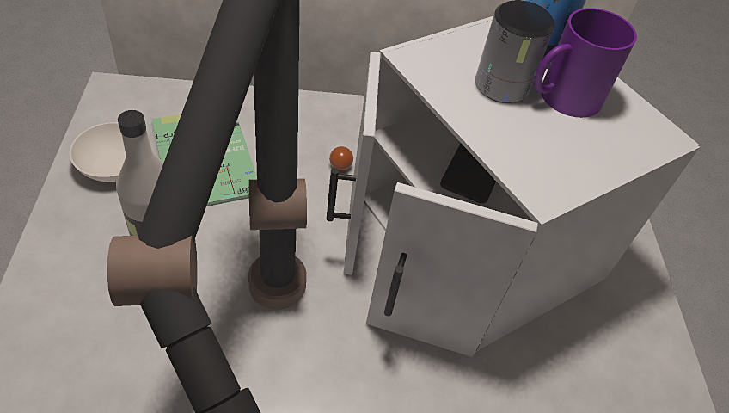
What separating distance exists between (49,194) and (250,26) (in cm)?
62.0

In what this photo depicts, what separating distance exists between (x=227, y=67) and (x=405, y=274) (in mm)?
369

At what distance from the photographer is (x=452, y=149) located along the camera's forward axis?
3.254 feet

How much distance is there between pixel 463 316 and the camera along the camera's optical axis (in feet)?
2.856

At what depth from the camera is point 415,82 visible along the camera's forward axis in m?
0.849

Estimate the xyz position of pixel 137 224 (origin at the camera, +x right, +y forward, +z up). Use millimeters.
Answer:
(-304, 862, -25)

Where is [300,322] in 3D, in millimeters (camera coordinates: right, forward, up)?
(-95, 953, -171)

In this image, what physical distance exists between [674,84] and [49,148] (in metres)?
2.342

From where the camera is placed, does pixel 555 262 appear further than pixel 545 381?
No

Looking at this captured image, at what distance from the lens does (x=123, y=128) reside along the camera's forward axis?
0.757 metres

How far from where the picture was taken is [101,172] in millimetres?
1088

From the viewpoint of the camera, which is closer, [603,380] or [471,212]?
[471,212]

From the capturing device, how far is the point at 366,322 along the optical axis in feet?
3.135

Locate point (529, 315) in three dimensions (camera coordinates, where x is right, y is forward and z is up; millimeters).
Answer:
(249, 969, -163)

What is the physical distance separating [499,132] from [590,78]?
12.7cm

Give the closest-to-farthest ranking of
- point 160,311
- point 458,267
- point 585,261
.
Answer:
point 160,311 → point 458,267 → point 585,261

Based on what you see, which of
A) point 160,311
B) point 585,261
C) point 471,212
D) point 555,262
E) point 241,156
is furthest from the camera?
point 241,156

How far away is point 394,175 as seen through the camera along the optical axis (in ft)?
3.692

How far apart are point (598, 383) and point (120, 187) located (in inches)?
28.42

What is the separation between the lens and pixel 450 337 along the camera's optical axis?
921 mm

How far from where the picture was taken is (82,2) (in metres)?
2.545

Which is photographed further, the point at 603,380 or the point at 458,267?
the point at 603,380

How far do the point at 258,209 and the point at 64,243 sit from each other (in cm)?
38.9
